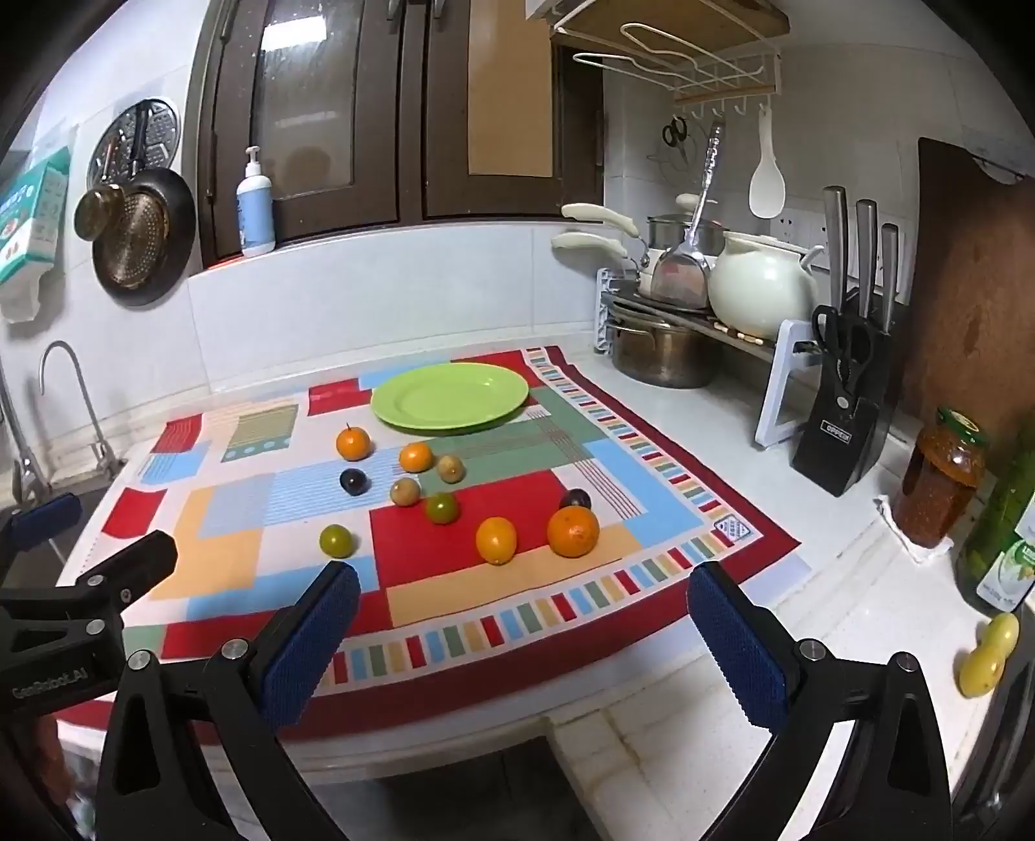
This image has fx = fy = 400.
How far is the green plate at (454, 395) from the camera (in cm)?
54.7
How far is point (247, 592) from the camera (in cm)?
25.2
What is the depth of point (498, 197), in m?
0.612
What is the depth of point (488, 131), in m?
0.548
